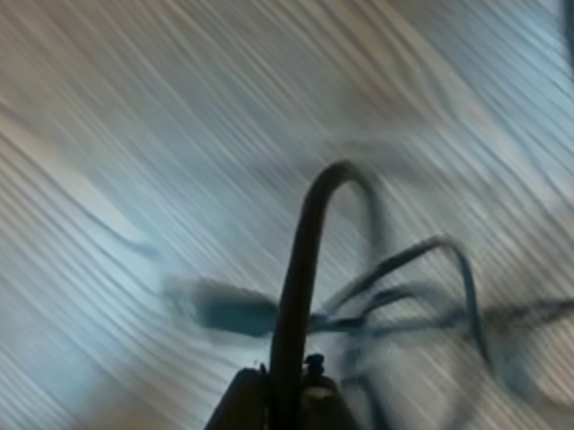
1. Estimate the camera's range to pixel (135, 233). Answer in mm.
Looks like 326 millimeters.
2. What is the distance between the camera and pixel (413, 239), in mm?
It's 295 millimeters away.
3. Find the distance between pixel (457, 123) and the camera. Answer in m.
0.272 meters from the camera.
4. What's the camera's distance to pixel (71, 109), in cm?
The depth is 30.9 centimeters.
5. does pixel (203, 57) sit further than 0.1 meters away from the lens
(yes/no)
Yes
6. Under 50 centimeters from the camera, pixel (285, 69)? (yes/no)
Yes
